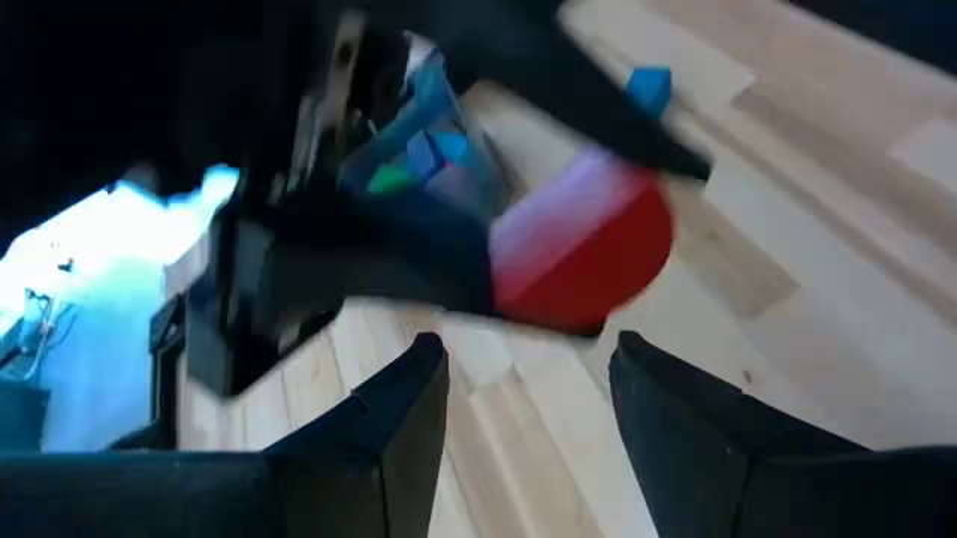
What's the hand-relative offset to the red half-round block seen at (x=579, y=247)?
A) 0.9 centimetres to the right, 2.8 centimetres up, 0.6 centimetres back
B) 0.9 centimetres to the right, 2.8 centimetres down, 0.6 centimetres back
A) 0.9 centimetres to the right, 2.8 centimetres up, 0.6 centimetres back
Which ways, and how much each, should the gripper shift so its fingertips land on the blue block seen at (x=649, y=82)?
A) 11.5 centimetres to the left, 6.7 centimetres up, 29.8 centimetres forward
B) 11.5 centimetres to the left, 6.7 centimetres down, 29.8 centimetres forward
C) 11.5 centimetres to the right, 6.7 centimetres up, 29.8 centimetres forward
D) 11.5 centimetres to the right, 6.7 centimetres down, 29.8 centimetres forward
C) 11.5 centimetres to the right, 6.7 centimetres up, 29.8 centimetres forward
